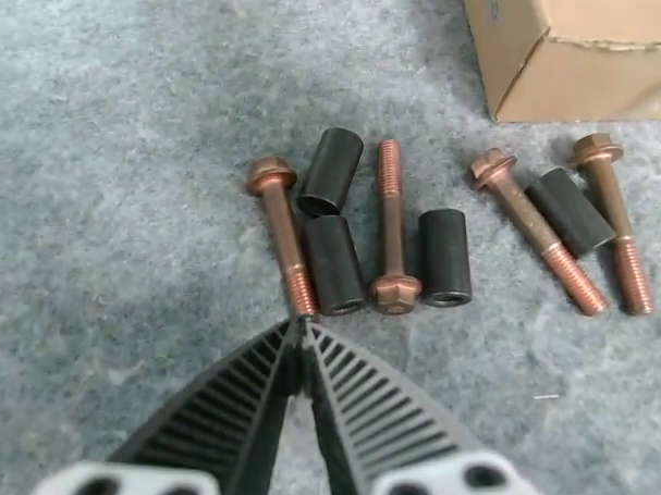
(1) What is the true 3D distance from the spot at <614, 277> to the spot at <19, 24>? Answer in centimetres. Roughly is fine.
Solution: around 28 centimetres
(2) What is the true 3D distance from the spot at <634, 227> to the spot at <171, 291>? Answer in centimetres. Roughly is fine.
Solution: around 19 centimetres
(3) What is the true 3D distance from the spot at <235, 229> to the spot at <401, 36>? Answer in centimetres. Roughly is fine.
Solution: around 13 centimetres
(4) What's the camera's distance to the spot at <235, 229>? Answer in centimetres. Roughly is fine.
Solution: around 19 centimetres
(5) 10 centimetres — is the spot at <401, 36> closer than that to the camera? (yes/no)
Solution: no
